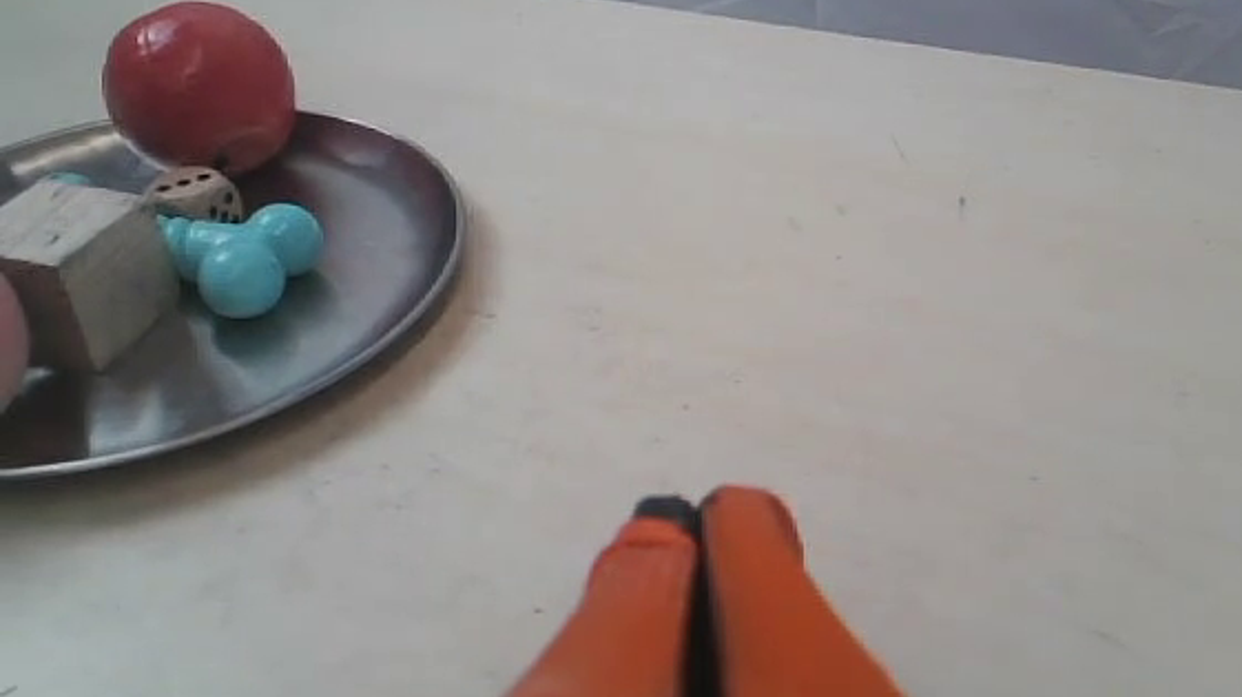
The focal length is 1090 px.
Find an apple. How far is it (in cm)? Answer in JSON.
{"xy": [200, 85], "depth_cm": 48.4}
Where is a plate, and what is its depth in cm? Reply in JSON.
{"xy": [204, 375], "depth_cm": 41.1}
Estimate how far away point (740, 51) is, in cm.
66.0
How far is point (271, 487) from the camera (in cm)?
36.8
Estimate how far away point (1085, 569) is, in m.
0.342
